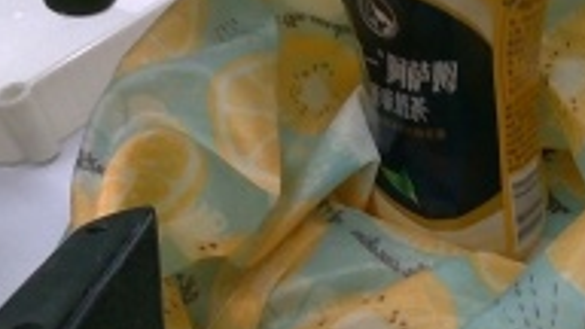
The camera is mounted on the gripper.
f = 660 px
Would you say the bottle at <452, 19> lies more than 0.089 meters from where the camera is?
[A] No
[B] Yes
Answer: B
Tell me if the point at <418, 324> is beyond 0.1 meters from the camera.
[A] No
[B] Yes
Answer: B
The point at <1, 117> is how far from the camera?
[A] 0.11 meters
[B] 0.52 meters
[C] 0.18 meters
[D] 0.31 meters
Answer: D
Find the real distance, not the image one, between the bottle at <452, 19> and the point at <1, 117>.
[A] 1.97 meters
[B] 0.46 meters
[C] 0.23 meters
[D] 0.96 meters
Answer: C
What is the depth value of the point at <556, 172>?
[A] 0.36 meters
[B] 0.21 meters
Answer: B
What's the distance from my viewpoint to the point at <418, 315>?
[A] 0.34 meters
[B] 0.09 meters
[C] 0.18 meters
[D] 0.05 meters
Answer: C
